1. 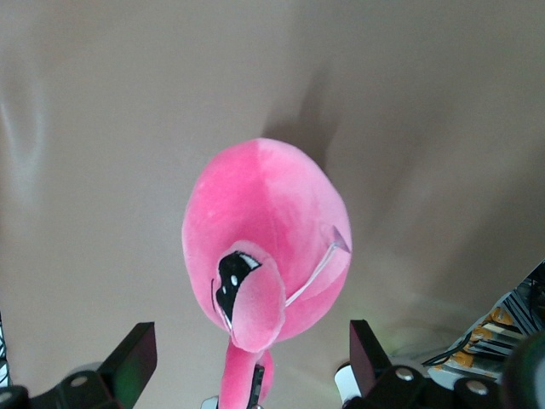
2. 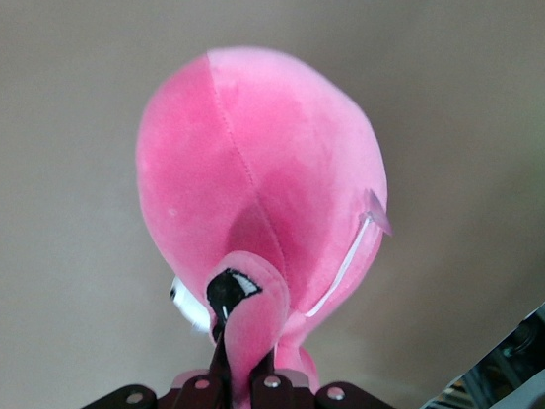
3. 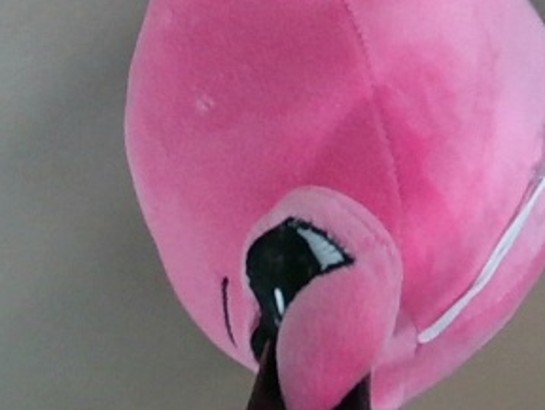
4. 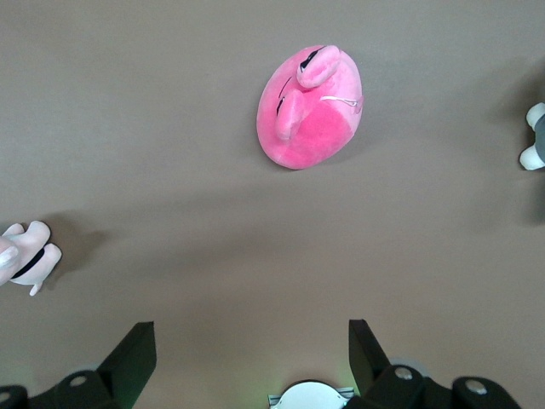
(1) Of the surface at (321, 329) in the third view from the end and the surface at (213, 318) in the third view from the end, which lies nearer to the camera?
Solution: the surface at (213, 318) in the third view from the end
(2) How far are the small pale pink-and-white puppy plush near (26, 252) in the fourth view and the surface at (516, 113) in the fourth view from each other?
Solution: 90.0 centimeters
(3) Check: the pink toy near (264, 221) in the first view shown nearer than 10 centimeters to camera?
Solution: nope
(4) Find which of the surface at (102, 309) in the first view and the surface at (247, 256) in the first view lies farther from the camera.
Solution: the surface at (102, 309) in the first view
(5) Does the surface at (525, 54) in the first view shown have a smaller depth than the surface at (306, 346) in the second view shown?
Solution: yep
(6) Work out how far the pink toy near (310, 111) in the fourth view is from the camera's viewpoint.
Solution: 44.1 centimeters
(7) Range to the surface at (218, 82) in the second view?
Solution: 19.1 centimeters
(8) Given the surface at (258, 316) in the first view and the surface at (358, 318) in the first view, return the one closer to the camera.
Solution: the surface at (258, 316) in the first view
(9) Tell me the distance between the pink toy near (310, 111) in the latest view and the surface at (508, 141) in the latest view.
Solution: 38.7 centimeters
